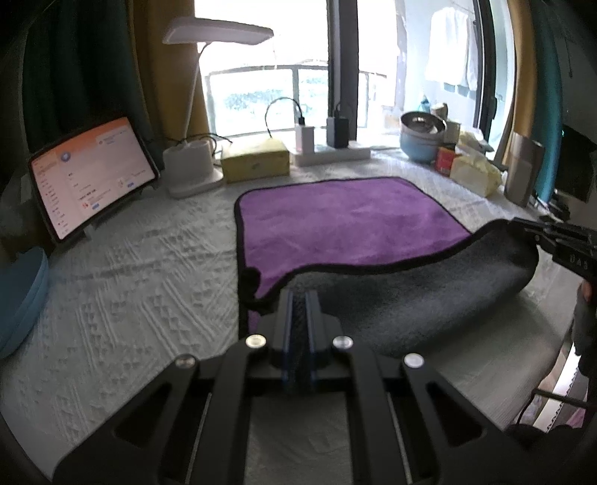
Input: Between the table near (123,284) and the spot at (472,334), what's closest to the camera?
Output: The spot at (472,334).
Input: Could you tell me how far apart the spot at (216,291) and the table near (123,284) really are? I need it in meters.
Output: 0.112 metres.
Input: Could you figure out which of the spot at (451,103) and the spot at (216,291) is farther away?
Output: The spot at (451,103).
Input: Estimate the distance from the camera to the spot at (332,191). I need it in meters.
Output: 0.332 metres.
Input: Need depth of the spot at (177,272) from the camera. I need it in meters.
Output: 0.207 metres.
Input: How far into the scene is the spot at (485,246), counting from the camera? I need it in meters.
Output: 0.172 metres.
